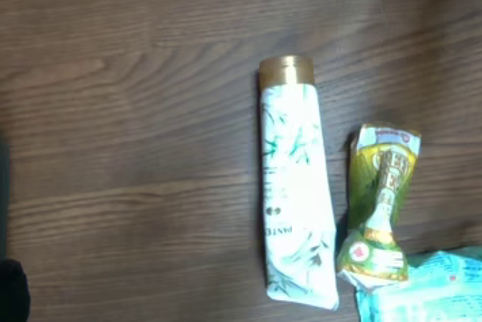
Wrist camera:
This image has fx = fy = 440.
the gold cap left-right relation to gripper = right
the pantene tube distance from fingertips (inches) = 10.6
forward distance from fingertips along the approach axis to the gold cap (inches) = 11.4
